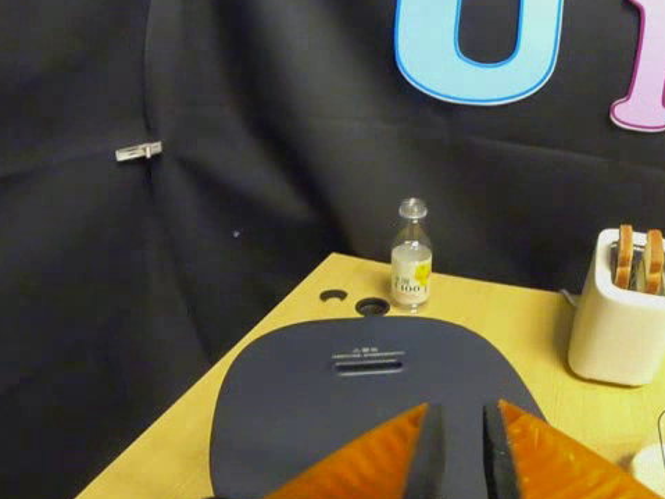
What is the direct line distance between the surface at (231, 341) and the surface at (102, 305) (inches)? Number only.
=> 14.0
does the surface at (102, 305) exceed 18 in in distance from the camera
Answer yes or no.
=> Yes.
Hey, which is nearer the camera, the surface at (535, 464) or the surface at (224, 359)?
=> surface at (535, 464)
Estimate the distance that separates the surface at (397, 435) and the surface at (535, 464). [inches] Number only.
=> 1.9
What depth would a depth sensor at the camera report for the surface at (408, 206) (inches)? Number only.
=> 26.1
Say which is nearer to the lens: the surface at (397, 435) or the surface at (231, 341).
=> surface at (397, 435)
